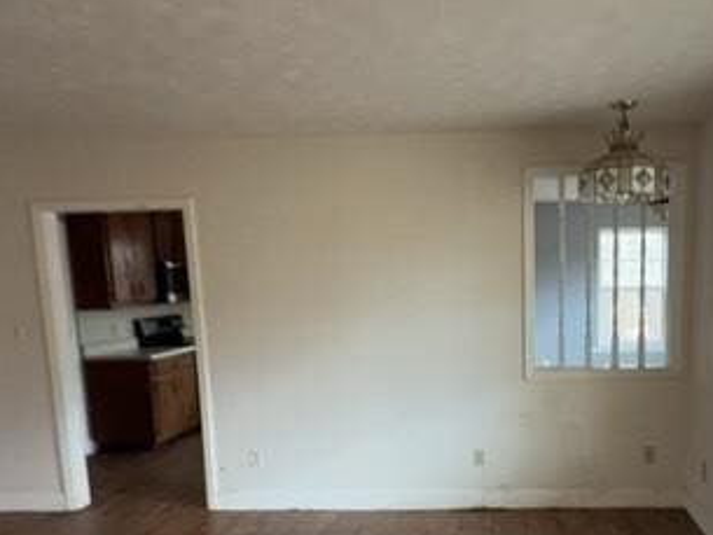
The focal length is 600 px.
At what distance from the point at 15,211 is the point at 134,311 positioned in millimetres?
2304

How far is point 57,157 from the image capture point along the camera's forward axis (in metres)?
4.50

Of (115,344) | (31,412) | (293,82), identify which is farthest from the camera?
(115,344)

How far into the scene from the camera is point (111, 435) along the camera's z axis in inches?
236

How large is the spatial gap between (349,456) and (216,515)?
38.8 inches

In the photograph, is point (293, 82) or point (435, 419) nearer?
point (293, 82)

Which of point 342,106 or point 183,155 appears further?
point 183,155

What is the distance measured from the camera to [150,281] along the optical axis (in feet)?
20.7

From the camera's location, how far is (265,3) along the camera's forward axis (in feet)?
7.23

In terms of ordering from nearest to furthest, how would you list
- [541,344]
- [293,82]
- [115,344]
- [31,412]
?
[293,82], [541,344], [31,412], [115,344]

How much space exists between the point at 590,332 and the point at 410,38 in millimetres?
2307

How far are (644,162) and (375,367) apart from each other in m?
2.11

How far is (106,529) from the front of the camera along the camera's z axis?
162 inches

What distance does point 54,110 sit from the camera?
12.3 feet

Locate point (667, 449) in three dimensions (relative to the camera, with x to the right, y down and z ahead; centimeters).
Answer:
(208, 121, 356)

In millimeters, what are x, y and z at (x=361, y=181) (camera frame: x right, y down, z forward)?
(82, -526, 4075)

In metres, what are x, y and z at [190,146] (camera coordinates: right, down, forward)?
(-0.98, -0.73, 4.31)

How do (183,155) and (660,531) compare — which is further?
(183,155)

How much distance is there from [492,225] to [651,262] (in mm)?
1082

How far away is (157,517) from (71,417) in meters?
0.95

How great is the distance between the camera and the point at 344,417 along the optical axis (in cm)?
409

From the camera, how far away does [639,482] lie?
11.8ft

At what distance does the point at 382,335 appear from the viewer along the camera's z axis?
4032mm
